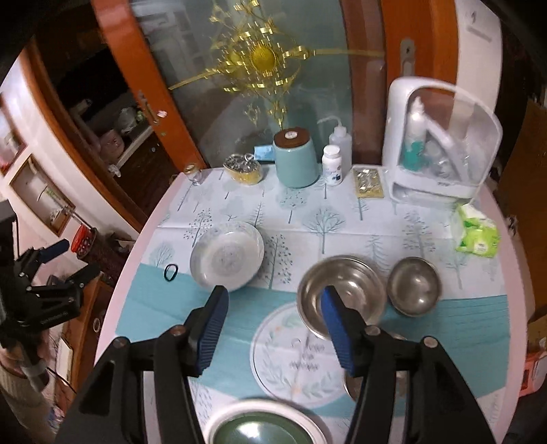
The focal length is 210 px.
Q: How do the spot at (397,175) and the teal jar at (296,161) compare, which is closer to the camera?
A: the spot at (397,175)
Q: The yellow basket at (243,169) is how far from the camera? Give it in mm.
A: 566 mm
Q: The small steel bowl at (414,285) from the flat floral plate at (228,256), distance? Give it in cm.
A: 39.0 cm
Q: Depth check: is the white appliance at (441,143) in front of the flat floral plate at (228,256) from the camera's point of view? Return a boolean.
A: true
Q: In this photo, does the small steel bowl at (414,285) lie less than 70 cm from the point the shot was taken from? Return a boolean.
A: true
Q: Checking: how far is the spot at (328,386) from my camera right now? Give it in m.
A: 0.277 m
